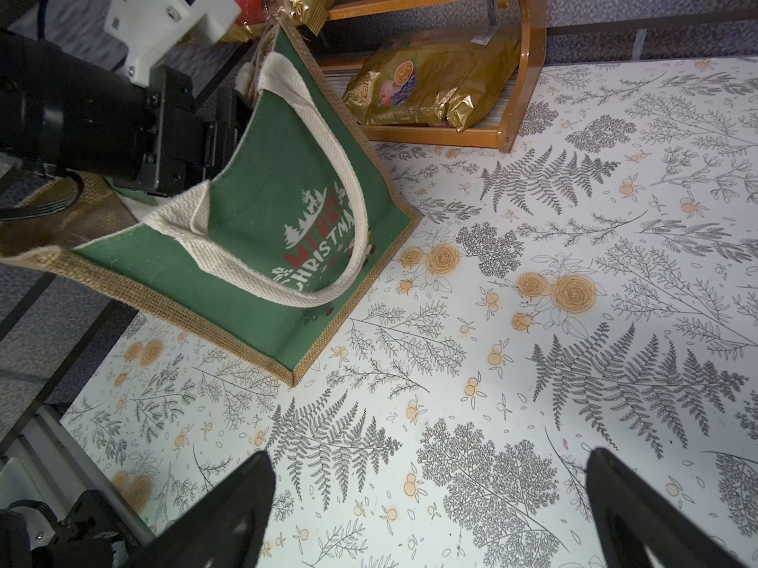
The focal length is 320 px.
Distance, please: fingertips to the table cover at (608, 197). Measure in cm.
35.0
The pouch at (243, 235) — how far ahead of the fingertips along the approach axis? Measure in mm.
155
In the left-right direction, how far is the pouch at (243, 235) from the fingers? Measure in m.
left 0.133
